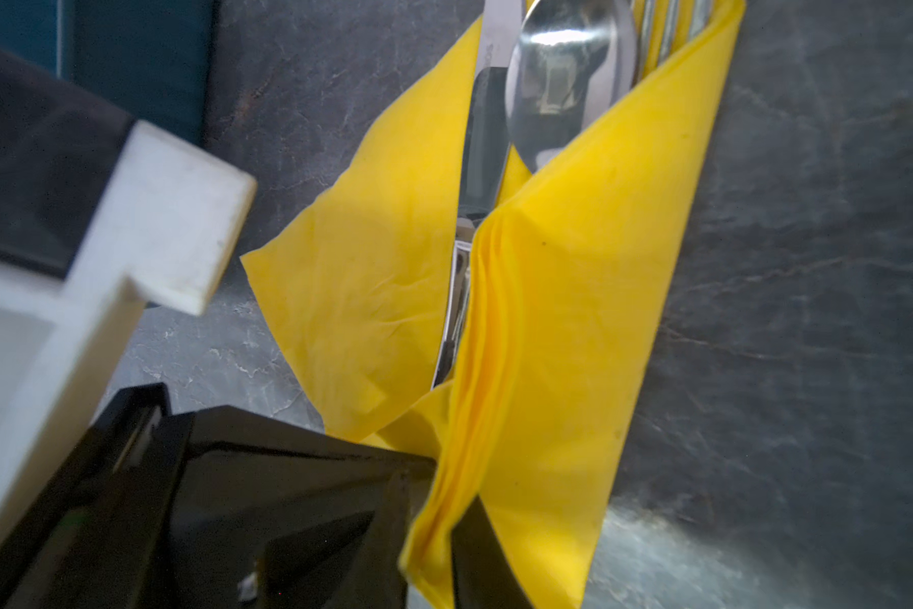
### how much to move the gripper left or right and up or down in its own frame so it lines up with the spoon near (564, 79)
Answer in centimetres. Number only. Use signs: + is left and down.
-3.9, -9.4

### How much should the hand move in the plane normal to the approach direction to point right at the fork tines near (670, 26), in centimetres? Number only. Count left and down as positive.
-6.3, -10.5

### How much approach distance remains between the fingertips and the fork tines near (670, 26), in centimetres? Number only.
4.4

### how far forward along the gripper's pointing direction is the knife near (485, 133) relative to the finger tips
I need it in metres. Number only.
0.065

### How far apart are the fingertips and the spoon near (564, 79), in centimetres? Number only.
11.3

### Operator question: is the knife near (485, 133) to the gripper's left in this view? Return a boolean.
false

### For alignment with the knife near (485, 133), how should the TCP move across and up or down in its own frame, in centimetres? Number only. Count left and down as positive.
-2.1, -8.1

